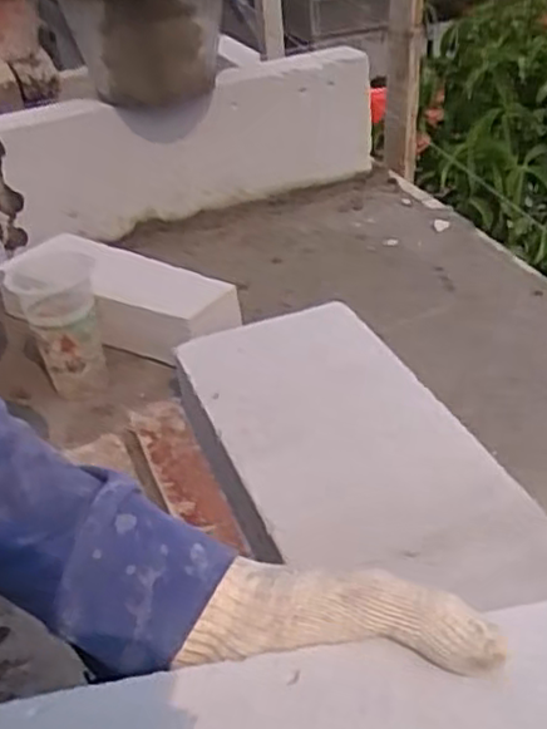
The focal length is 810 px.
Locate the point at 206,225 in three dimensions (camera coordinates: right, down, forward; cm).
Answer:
(-9.9, -20.5, 122.1)

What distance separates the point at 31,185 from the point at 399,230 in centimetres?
52.0

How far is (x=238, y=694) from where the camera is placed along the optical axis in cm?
33.6

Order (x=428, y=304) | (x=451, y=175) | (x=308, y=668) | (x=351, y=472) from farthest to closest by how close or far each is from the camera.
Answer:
(x=451, y=175) → (x=428, y=304) → (x=351, y=472) → (x=308, y=668)

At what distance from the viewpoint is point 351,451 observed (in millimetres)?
691

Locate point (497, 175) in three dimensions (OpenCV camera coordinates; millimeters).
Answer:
(692, -584, 2503)

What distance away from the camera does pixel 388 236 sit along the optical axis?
1.186 meters

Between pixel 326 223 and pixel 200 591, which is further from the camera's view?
pixel 326 223

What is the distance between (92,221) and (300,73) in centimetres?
37.0

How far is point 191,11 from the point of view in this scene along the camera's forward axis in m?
1.014

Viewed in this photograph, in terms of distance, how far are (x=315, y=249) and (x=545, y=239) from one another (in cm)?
169.5

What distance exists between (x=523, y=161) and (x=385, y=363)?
1935 millimetres

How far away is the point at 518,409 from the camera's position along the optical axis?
2.911 ft

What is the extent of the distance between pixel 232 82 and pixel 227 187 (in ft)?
0.490

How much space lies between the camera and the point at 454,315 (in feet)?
3.400

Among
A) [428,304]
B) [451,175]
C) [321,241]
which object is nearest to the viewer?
[428,304]

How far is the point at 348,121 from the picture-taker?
123.8cm

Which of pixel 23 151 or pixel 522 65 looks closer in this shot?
pixel 23 151

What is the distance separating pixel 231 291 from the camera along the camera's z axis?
950mm

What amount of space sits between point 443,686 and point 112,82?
90.8 cm

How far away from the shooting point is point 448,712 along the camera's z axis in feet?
1.058

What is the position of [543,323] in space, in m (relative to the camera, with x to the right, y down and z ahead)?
(0.333, -0.051, 0.988)

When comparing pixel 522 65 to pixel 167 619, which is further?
pixel 522 65
